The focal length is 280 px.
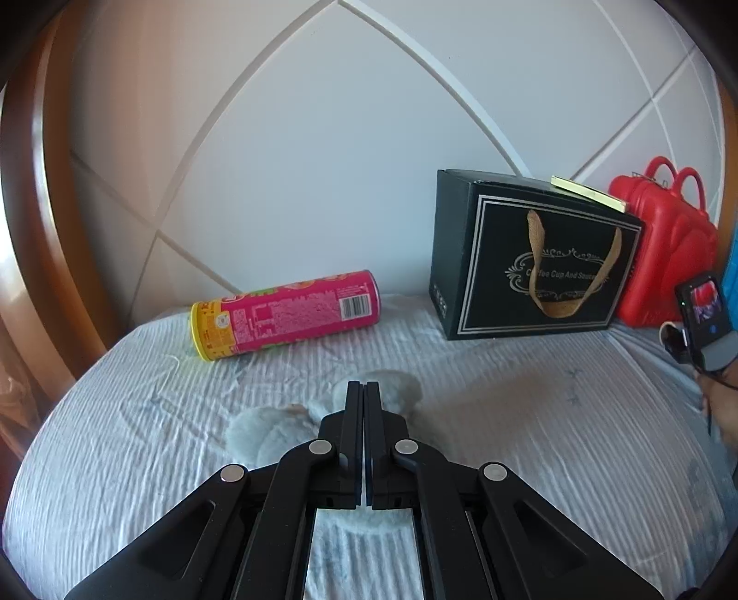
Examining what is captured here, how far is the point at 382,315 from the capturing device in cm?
37.4

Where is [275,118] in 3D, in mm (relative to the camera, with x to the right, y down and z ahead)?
(-111, -246, 284)

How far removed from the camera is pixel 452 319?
1.027ft

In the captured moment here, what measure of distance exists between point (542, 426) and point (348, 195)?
349 millimetres

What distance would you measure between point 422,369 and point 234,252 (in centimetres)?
30.8

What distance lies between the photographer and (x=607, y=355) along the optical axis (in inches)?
11.19

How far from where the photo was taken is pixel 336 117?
0.290 metres

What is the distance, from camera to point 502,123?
0.945ft

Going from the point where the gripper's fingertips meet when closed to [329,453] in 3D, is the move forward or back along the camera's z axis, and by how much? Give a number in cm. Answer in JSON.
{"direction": "back", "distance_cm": 5.6}

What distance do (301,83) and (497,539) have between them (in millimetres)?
412

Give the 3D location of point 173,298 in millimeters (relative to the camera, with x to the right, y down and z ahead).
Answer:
(-333, -29, 418)

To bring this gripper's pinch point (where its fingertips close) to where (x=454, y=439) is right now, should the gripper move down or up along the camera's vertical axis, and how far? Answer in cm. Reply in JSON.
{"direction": "down", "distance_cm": 7.3}

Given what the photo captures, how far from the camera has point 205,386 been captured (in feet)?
0.897

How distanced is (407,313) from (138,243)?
0.451 metres

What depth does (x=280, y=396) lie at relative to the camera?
26.6cm

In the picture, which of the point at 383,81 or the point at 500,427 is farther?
the point at 383,81

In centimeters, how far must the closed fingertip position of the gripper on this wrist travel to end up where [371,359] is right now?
17.9

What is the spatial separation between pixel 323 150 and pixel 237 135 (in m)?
0.119

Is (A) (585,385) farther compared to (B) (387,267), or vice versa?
(B) (387,267)

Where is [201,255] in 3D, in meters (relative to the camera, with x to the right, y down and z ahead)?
(-0.249, -0.091, 0.382)

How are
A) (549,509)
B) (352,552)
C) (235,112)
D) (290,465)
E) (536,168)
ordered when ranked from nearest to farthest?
(549,509), (290,465), (352,552), (235,112), (536,168)

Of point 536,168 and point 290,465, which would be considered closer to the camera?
point 290,465

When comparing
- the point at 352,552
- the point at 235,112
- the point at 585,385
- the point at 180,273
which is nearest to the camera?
the point at 352,552

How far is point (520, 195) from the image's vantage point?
22.6 centimetres

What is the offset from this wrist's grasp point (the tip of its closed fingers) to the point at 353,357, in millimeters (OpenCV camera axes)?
(-12, 12, 182)

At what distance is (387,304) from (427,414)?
183 mm

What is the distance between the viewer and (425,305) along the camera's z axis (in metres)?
0.389
